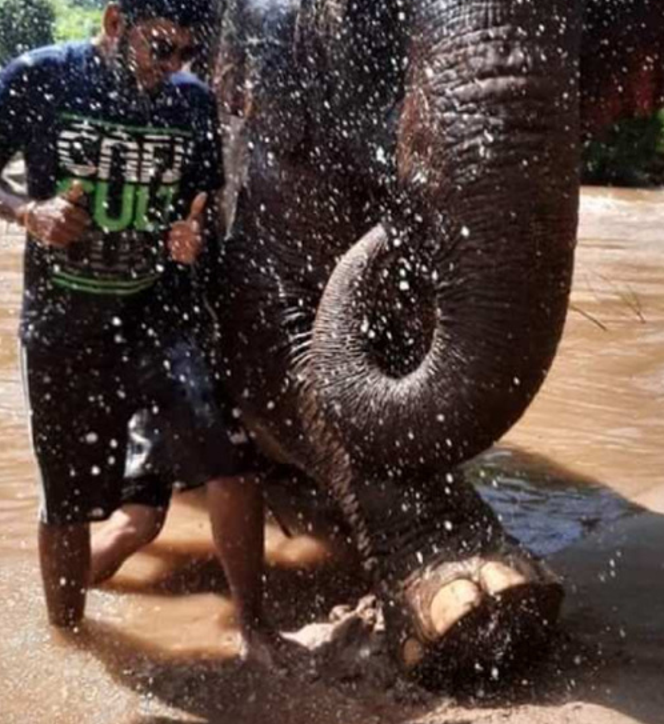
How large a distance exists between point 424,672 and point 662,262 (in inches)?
388

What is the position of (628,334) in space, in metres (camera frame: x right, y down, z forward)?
(1.60, -0.15, 8.02)

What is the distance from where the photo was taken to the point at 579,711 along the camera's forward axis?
292cm

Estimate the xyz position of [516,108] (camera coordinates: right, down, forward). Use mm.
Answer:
(374, -513, 2988)

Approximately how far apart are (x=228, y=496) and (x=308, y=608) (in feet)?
1.86

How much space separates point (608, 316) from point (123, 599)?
547cm

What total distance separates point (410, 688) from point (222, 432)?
26.1 inches

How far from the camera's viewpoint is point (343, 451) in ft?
11.7

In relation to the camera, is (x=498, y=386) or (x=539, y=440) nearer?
(x=498, y=386)

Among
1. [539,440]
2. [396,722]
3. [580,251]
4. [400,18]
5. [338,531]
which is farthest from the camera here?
[580,251]

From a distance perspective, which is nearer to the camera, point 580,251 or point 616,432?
point 616,432

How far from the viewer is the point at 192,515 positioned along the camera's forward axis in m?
4.58

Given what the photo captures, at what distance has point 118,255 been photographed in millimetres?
3105

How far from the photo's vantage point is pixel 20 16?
1741 centimetres

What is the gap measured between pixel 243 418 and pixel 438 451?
806 millimetres

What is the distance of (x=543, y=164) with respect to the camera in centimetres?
294

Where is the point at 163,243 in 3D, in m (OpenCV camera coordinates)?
(-0.36, -0.25, 3.16)

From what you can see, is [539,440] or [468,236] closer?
[468,236]

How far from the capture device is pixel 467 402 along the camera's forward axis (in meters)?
2.95

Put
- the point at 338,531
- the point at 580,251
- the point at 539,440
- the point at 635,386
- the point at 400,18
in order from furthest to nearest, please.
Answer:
the point at 580,251 > the point at 635,386 > the point at 539,440 > the point at 338,531 > the point at 400,18

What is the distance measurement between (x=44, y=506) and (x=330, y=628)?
692 millimetres

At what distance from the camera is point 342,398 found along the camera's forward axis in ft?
10.9

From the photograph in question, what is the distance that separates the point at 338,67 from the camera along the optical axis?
378 centimetres
